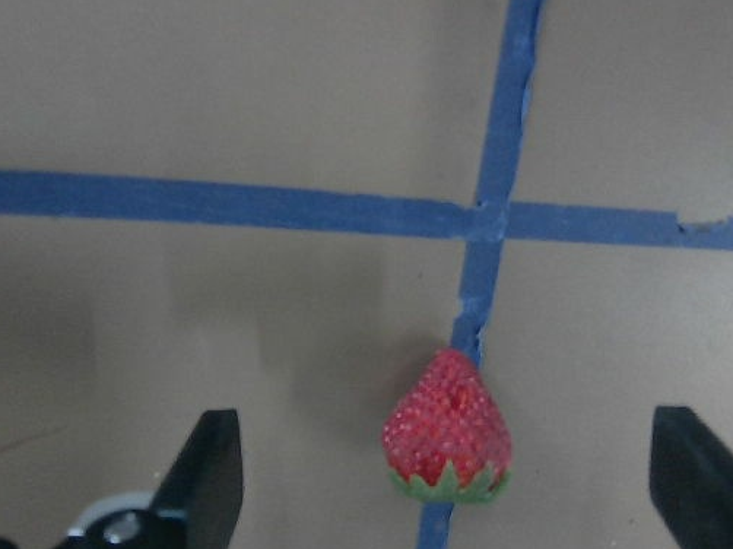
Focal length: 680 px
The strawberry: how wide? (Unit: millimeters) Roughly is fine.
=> 30
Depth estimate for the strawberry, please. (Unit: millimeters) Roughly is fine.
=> 159
